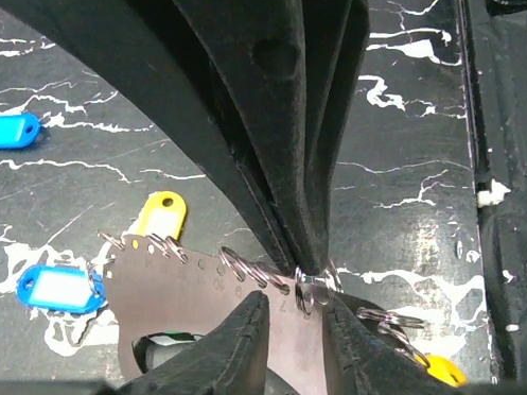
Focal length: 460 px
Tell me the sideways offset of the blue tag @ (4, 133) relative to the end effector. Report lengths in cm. left: 17.3 cm
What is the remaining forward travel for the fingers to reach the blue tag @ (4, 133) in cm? approx. 14.1 cm
